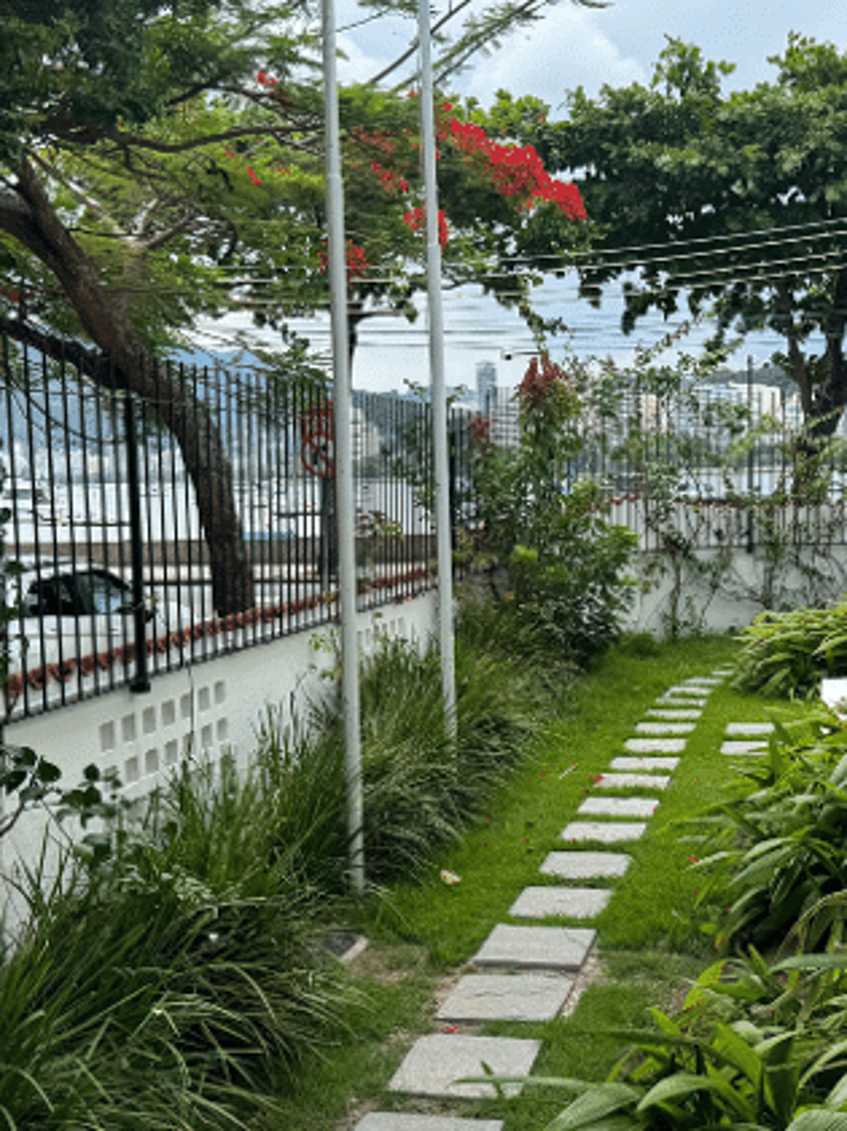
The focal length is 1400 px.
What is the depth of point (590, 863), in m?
6.13
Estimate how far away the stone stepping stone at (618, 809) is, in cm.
712.7
